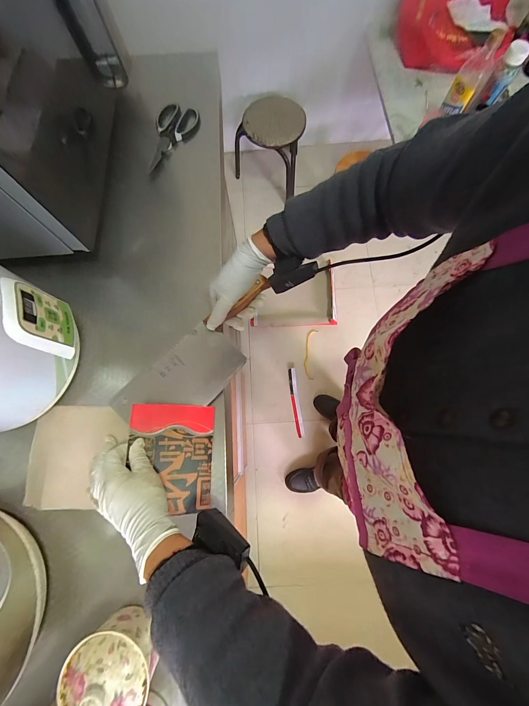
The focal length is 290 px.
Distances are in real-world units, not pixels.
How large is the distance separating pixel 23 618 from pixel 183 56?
0.98m

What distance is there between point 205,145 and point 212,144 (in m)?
0.02

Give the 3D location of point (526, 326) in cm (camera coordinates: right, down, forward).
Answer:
(14.8, -1.5, 16.3)

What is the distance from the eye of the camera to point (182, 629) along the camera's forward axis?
8.76 inches

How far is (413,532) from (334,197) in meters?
0.34

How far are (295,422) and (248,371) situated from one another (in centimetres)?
29.1

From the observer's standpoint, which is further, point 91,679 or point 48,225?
point 48,225

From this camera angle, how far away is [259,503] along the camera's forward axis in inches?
44.70

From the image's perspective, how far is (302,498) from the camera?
1.15 m

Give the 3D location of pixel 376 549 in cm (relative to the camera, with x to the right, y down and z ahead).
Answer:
(8.1, 14.2, 20.8)

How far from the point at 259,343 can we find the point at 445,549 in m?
1.12

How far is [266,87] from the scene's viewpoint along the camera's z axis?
115.6 centimetres

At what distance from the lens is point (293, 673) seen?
7.63 inches

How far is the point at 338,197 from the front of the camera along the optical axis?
33.6 centimetres

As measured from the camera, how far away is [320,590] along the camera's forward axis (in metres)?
1.04

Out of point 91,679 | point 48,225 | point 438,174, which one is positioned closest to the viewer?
point 438,174

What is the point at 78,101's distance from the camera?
0.56m

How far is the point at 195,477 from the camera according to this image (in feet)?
1.36

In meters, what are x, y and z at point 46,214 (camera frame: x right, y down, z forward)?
(-0.299, -0.189, 0.394)

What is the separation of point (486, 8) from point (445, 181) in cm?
136.6

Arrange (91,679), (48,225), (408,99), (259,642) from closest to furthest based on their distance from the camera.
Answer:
(259,642) → (91,679) → (48,225) → (408,99)

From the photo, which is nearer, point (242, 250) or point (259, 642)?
point (259, 642)

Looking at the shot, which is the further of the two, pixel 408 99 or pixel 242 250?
pixel 408 99
